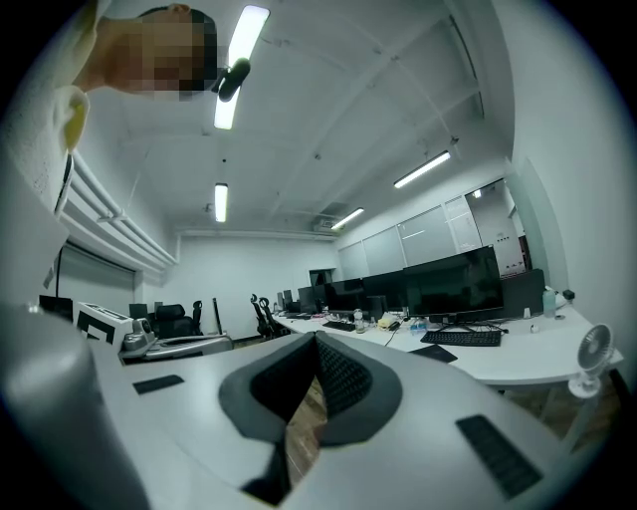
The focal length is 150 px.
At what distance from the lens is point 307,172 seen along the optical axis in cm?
297.6

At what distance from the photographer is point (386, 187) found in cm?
360.8

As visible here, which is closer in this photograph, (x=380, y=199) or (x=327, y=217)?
(x=380, y=199)

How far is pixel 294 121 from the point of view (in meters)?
1.74

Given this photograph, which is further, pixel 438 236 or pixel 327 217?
pixel 327 217

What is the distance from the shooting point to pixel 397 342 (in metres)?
0.81

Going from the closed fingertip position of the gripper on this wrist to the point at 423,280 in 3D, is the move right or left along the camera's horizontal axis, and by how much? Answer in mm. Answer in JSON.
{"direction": "right", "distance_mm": 724}

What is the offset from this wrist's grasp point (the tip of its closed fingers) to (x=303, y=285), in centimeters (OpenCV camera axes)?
(-44.8, 82.2, 445.9)

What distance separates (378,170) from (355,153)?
92.3 centimetres

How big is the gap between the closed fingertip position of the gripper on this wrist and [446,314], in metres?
1.06

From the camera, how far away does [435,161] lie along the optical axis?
195.4 cm

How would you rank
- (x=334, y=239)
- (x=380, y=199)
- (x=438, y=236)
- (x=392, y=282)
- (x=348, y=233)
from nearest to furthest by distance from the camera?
(x=392, y=282), (x=438, y=236), (x=380, y=199), (x=348, y=233), (x=334, y=239)

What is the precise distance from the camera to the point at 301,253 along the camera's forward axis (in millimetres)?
4807

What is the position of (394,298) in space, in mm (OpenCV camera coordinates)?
(784, 421, 1406)

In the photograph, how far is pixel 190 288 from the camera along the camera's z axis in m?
2.96

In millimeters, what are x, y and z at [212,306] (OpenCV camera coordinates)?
(-2568, 1201, 3133)

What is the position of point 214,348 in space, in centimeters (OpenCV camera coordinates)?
(-11.7, 10.3, 13.4)

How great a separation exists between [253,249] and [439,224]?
15.222ft

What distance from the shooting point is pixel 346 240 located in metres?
4.99

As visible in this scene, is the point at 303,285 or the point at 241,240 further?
the point at 303,285

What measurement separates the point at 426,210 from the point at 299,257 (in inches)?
146.13

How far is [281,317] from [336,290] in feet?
4.29

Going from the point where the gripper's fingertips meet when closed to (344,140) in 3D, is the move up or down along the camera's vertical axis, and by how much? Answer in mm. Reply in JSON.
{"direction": "up", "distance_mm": 2173}

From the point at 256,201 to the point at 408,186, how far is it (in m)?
3.77

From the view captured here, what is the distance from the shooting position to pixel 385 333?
39.70 inches

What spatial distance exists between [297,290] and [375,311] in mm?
3325

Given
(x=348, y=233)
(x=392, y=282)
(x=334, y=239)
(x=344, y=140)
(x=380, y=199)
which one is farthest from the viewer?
(x=334, y=239)
